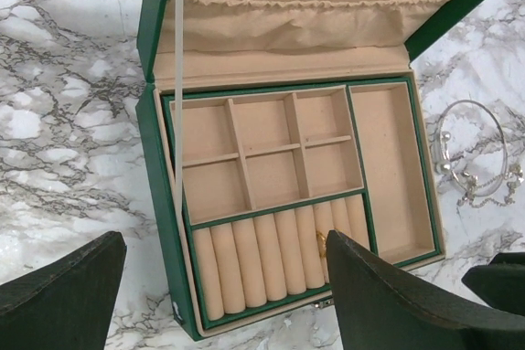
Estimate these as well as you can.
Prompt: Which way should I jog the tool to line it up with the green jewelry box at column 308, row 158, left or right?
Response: Right.

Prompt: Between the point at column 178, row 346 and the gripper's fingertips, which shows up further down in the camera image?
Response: The point at column 178, row 346.

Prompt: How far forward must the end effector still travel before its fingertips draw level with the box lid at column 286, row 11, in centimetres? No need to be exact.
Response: ~16 centimetres.

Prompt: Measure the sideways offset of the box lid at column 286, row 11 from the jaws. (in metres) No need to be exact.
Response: Right: 0.04 metres.

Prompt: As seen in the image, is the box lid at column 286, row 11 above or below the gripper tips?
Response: Above.

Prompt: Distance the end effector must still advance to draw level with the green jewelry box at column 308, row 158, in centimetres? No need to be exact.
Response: ~14 centimetres.

